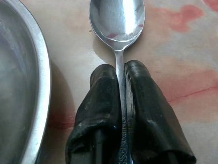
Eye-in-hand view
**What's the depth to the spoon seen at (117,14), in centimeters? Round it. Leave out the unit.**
12

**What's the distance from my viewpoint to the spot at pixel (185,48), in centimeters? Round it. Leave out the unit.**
12

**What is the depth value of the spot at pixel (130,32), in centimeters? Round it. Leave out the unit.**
12

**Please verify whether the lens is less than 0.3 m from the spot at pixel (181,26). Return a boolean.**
True

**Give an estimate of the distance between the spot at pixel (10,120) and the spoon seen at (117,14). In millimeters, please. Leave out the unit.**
98

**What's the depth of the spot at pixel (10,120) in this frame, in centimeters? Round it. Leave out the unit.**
9

